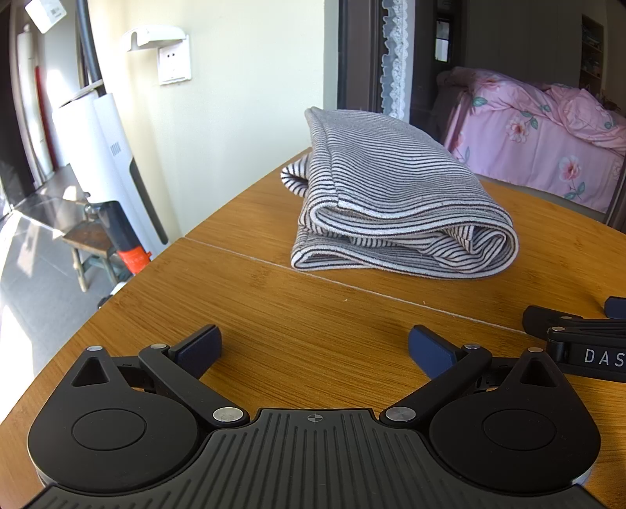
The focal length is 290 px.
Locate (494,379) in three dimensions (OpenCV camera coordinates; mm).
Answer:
(62, 41, 81)

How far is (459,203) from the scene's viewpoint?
0.172 m

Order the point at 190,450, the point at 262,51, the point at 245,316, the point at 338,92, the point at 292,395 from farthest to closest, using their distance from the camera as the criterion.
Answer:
1. the point at 338,92
2. the point at 262,51
3. the point at 245,316
4. the point at 292,395
5. the point at 190,450

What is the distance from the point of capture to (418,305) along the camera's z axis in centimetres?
17.7

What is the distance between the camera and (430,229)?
0.171m

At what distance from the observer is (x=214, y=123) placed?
56.4cm

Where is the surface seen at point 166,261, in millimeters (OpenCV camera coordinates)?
(-116, 0, 212)

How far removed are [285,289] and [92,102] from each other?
55.8 cm

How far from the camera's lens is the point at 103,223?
1.759 ft

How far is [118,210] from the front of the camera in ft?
1.756

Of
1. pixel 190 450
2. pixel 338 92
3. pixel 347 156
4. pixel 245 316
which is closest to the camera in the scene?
pixel 190 450

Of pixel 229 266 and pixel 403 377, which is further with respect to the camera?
pixel 229 266

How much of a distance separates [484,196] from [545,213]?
205mm

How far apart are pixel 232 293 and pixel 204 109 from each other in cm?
53.7

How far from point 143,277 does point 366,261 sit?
16.5cm

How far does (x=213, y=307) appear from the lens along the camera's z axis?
0.176 m

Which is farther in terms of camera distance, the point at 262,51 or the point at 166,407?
the point at 262,51

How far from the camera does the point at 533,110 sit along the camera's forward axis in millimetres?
772

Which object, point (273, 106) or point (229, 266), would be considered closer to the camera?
point (229, 266)

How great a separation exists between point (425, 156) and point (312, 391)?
0.201 metres

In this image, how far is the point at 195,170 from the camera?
65.9cm

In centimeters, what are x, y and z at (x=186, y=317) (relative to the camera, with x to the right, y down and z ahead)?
(-7.9, 3.5, 17.0)

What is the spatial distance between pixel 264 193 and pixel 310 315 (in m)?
0.171
